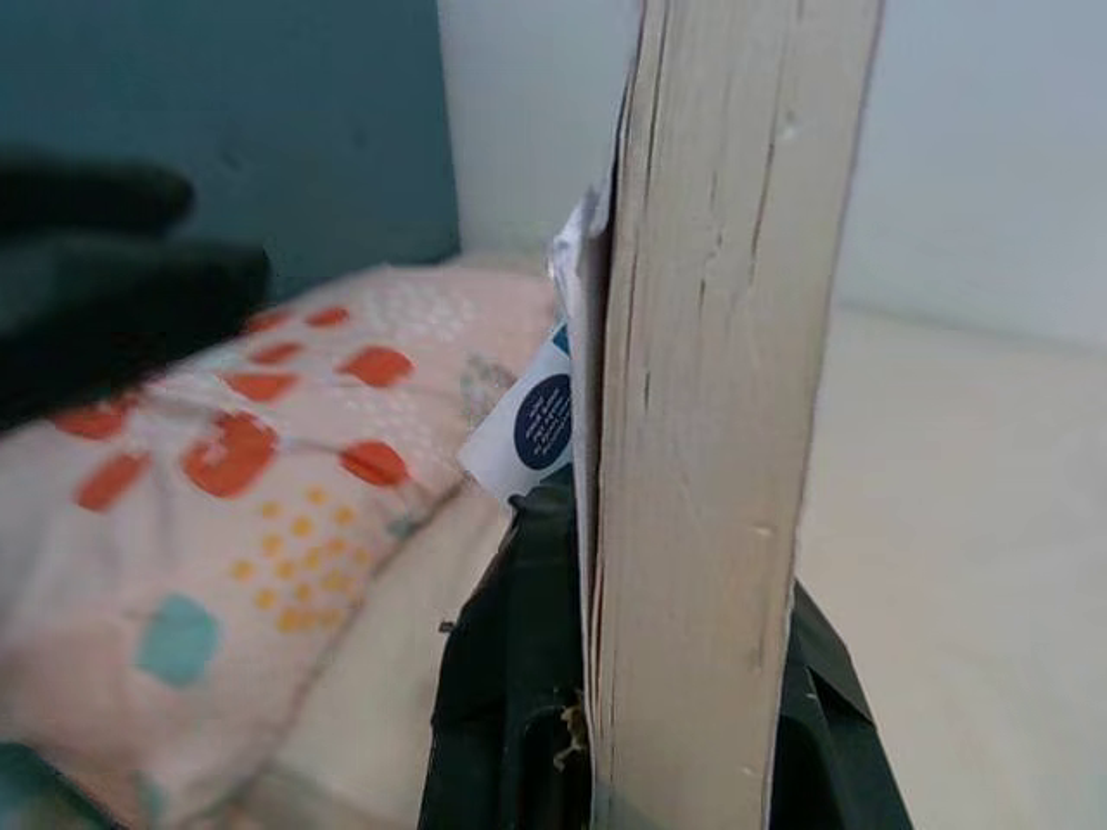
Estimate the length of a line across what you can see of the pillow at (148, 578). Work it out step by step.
Real span ≈ 54.9 cm
Opposite edges: (32, 744), (364, 271)
Apparent span = √((364 − 32)² + (744 − 271)²) = 578 px
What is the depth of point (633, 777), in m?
0.063
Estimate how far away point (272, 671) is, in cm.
47.8
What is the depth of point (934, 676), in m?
0.488
